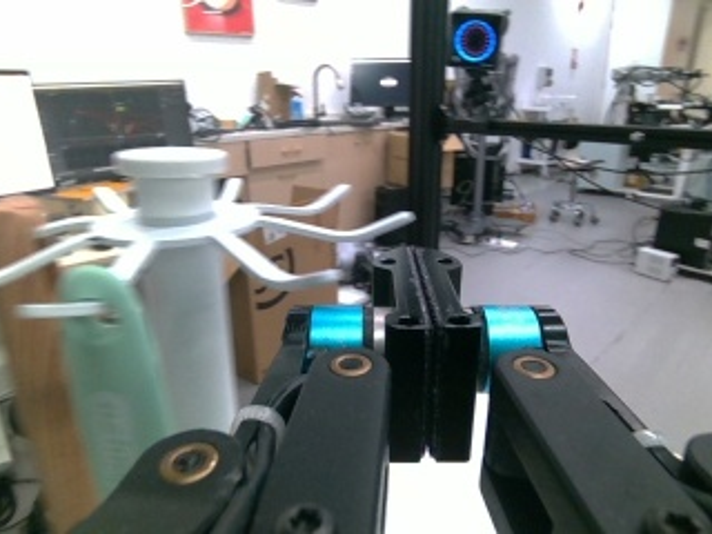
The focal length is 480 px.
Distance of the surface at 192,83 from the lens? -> ~112.9 in
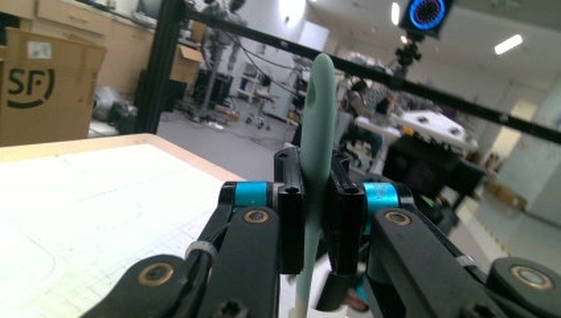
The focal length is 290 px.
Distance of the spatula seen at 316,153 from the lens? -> ~3.6 in
